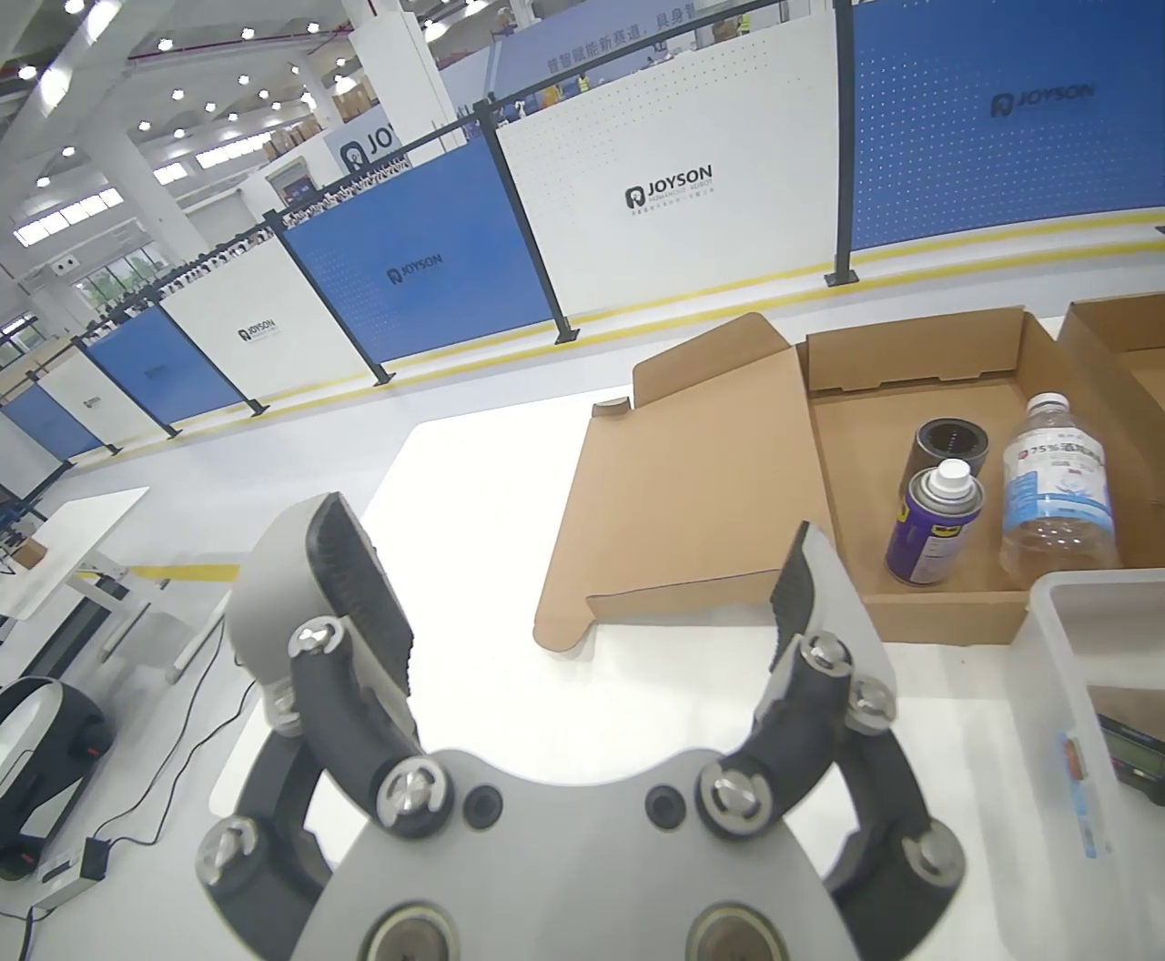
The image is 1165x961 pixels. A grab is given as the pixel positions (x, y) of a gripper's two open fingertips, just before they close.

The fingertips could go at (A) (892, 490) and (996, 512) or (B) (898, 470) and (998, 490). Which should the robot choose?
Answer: A

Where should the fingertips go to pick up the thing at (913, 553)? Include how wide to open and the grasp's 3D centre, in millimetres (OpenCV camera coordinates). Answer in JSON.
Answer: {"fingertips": [[876, 484], [1012, 522]], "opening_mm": 81, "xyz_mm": [248, 1, 284]}

